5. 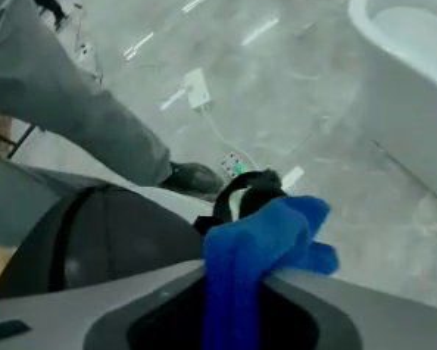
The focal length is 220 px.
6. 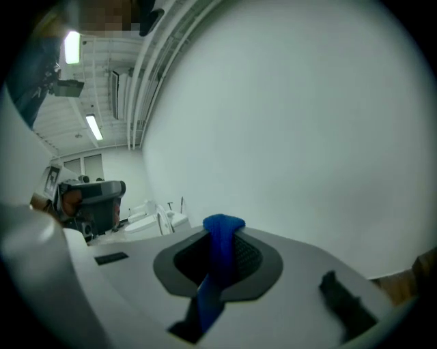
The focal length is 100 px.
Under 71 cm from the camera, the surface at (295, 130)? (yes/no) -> Yes
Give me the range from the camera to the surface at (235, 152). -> ~68.8 cm
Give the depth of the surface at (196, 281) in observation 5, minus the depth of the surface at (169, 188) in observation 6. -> -172.8 cm
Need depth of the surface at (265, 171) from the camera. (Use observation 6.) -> ~57.6 cm
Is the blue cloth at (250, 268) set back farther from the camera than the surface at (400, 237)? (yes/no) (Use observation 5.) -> No
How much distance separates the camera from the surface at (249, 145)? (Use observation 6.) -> ~60.6 cm
